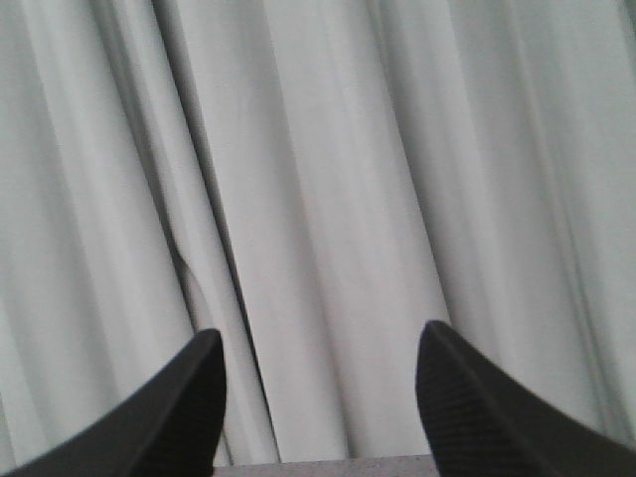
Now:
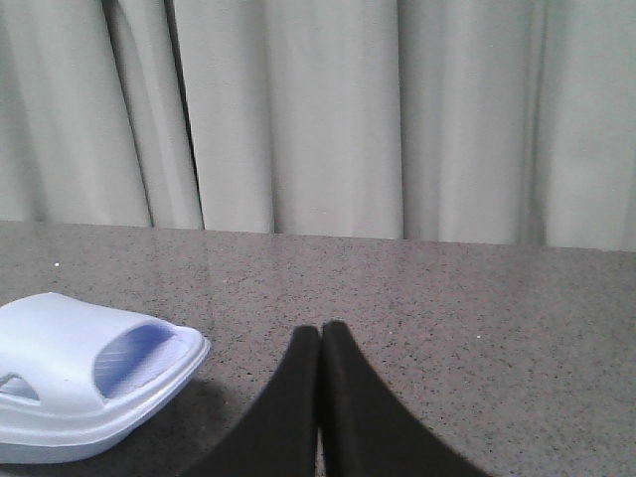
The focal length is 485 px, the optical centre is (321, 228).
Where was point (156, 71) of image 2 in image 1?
[224, 320]
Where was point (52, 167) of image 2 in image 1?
hidden
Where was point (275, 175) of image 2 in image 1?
[341, 395]
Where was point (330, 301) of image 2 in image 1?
out of view
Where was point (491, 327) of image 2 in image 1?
out of view
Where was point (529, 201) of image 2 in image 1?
[601, 391]
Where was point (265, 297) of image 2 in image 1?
out of view
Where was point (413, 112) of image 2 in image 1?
[462, 321]
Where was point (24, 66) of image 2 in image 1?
[109, 327]
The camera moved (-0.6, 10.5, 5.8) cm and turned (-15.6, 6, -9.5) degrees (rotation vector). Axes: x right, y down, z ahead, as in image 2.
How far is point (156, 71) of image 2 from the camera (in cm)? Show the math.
In image 1: (224, 320)
Lens distortion: small
Corrected for the turn = (224, 320) rotated by (15.6, -6, 9.5) degrees = (168, 166)
Parallax in y = 166 - 71 = 95 px
Pixels from centre = 166 - 228 = -62 px
Depth = (focal length * move down - pixels from centre * move ahead) / parallax = (485 * 10.5 - (-62) * 5.8) / 95 = (5092.5 - (-359.6)) / 95 = 5452.1 / 95 = 57.4 cm
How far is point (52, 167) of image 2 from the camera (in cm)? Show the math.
In image 1: hidden, so can't triangulate
Estimated depth ~ 68.7 cm
